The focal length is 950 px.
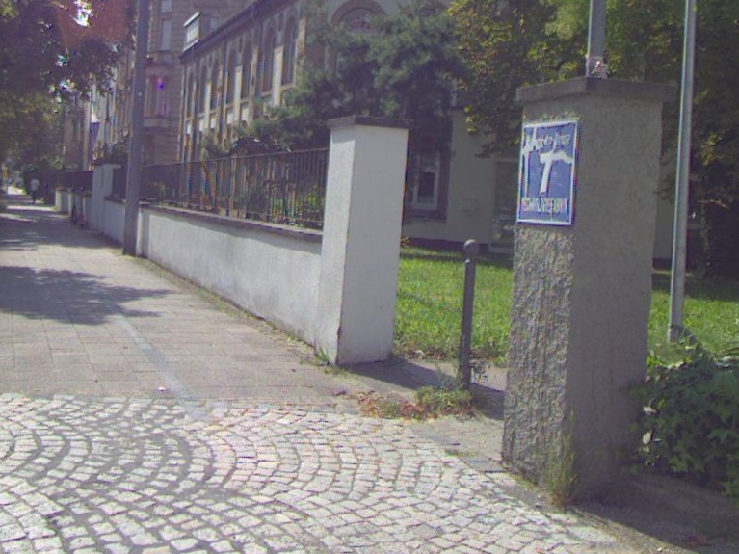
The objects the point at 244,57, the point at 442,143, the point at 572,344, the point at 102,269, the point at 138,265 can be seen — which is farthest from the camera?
the point at 244,57

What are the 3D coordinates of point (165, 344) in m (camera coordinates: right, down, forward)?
(-1.67, 0.54, 7.65)

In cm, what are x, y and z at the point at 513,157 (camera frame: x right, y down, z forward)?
(73, -60, 513)

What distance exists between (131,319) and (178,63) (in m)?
40.0

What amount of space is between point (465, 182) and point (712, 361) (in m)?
17.8

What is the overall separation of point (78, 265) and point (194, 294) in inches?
134

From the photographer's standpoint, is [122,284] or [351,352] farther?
[122,284]

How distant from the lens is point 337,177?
7.65 m

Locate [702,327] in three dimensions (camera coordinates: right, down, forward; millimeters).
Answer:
(3265, 454, 10386)

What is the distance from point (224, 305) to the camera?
1053 centimetres

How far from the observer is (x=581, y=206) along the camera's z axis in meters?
4.80

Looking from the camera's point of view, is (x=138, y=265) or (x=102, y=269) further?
(x=138, y=265)

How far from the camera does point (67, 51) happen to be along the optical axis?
3161 centimetres

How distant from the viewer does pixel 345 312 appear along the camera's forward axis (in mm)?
7665

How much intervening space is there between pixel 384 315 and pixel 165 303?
297 centimetres

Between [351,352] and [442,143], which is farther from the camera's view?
[442,143]

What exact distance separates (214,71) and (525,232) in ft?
117

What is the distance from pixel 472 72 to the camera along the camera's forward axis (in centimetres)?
2107

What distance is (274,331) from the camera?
8.74m

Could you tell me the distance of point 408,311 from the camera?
961 cm

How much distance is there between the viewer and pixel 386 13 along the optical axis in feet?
74.7

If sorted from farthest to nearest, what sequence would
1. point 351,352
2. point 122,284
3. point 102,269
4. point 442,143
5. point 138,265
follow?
point 442,143 > point 138,265 > point 102,269 > point 122,284 > point 351,352

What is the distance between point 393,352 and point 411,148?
17.7 metres
